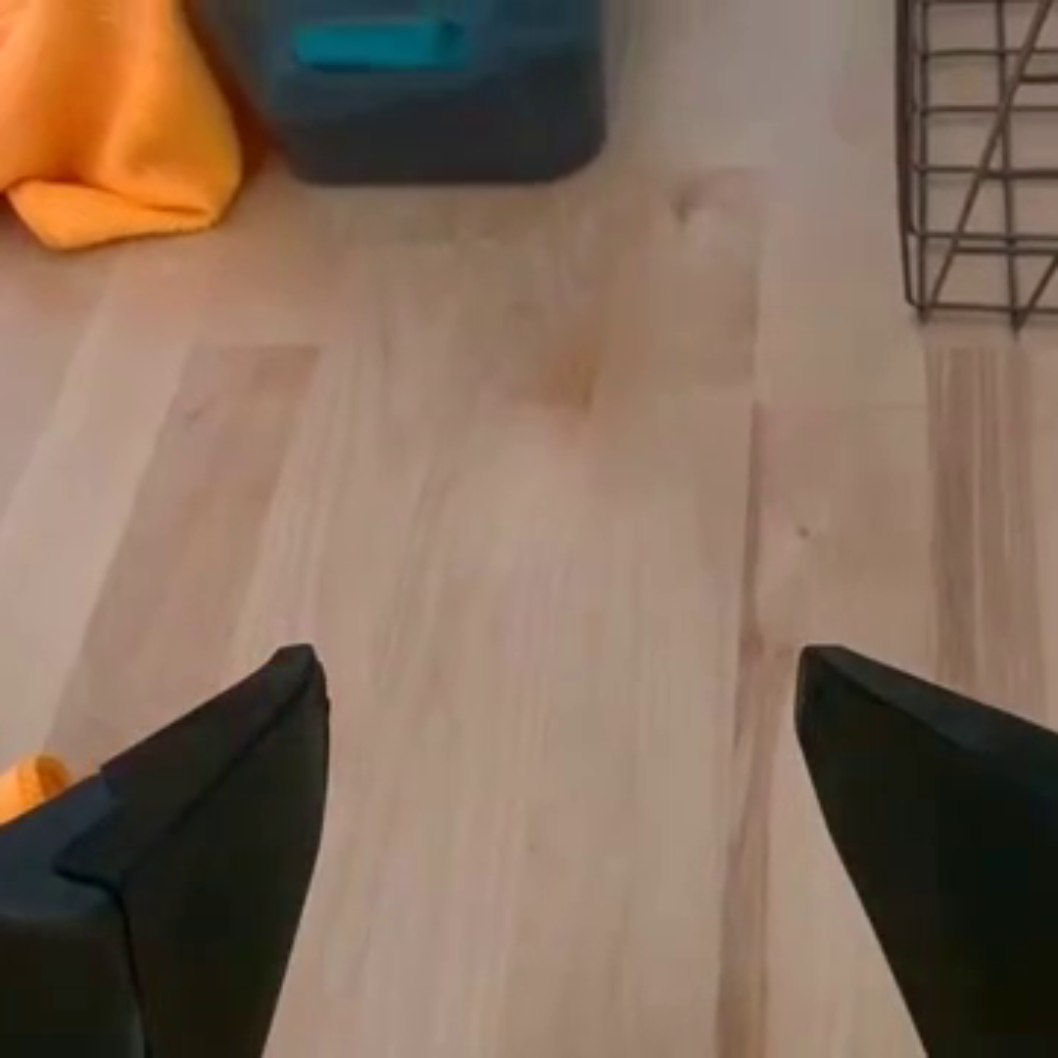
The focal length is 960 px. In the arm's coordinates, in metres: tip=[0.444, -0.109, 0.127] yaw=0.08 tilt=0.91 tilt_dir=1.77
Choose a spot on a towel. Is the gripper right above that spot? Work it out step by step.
Towel: pixel (57, 113)
Where the gripper would land: (600, 911)
Error right in the image ~ -0.176 m
Error up in the image ~ 0.268 m
Image right, in the arm's axes = (cos(yaw), sin(yaw)) = (cos(0.08), sin(0.08)) = (0.997, 0.080)
Image up, in the arm's axes = (-sin(yaw), cos(yaw)) = (-0.080, 0.997)
Move = error right * image right + error up * image up = -0.176 * (0.997, 0.080) + 0.268 * (-0.080, 0.997) = (-0.197, 0.253) m
Target = tip + move = (0.444, -0.109) + (-0.197, 0.253) = (0.247, 0.144) m
Distance to move = sqrt((-0.197)**2 + 0.253**2) = 0.321 m
Lined up (within 0.02 m)? 0.321 >= 0.02, so no
